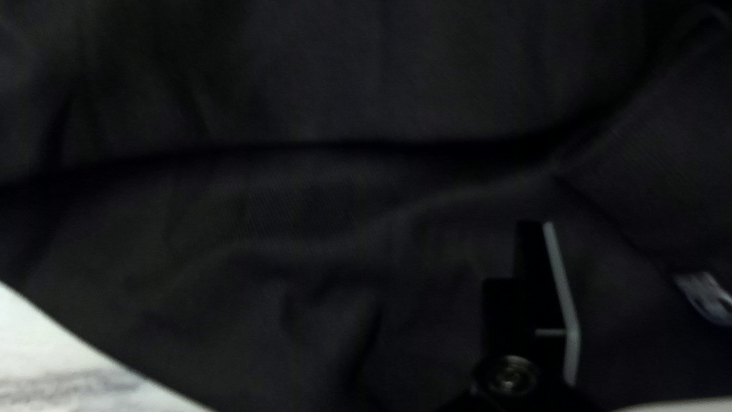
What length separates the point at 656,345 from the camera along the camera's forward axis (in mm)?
199

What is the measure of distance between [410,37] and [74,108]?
0.261 ft

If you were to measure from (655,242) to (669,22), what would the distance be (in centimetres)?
5.5

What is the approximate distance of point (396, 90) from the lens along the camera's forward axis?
0.17 meters

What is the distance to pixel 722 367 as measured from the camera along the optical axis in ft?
0.66

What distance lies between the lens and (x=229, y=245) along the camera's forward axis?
191mm

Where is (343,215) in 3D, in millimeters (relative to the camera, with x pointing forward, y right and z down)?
(190, -5, 3)

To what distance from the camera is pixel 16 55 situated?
6.80 inches

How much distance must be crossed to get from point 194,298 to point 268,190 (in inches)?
1.35

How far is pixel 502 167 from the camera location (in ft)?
0.61

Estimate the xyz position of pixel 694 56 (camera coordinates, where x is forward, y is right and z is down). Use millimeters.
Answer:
(156, 75, -35)

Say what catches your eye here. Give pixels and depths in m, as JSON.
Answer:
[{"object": "small pale label", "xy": [713, 296], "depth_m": 0.173}]

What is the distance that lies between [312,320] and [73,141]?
0.07m

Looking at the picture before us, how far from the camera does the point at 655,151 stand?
0.534 ft

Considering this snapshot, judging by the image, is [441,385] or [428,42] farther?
[441,385]

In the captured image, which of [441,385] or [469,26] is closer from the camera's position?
[469,26]

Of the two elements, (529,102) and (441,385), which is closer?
(529,102)

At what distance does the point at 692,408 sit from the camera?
7.3cm
